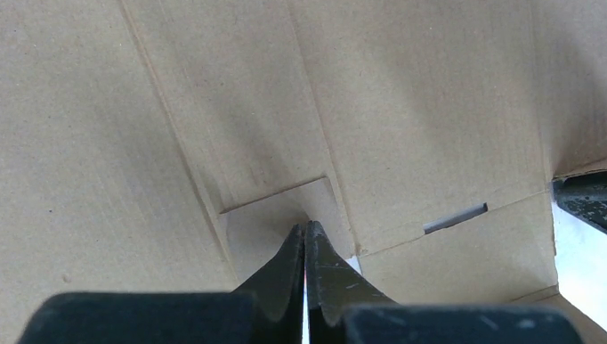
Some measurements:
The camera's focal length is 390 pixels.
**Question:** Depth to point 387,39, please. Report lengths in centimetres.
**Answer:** Point 387,39 sits about 13.8 cm away.

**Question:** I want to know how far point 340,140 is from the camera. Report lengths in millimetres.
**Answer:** Looks like 145 mm.

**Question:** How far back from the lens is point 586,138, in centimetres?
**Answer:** It's 16.4 cm away.

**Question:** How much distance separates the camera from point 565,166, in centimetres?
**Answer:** It's 16.6 cm away.

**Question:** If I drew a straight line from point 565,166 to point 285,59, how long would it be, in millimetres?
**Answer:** 131 mm or so.

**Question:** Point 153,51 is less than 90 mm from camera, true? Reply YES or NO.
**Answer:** NO.

